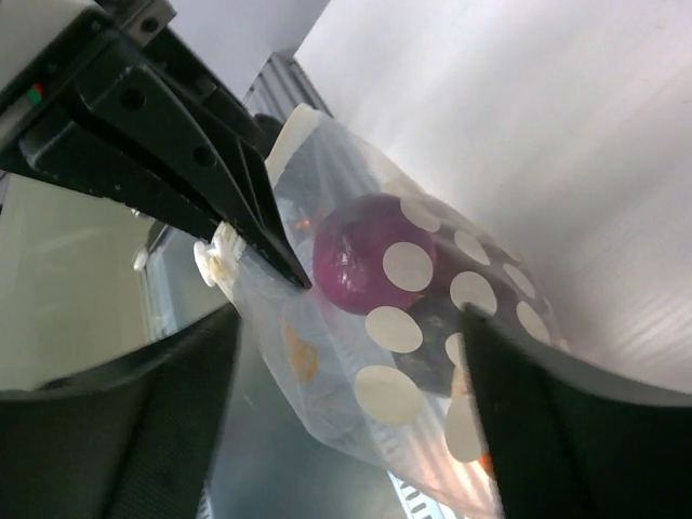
From where this photo was taken, how far away is the surface at (241,269)? A rough figure will do. Roughly 195 mm from the viewpoint.
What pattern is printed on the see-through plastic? white polka dots
Is the surface at (584,493) further back in the scene than the bag at (433,369)? No
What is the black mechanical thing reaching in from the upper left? a robot gripper
Which of the two, the surface at (189,422) or the spot at (217,261), is further from the camera? The spot at (217,261), it's more distant.
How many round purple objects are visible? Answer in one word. One
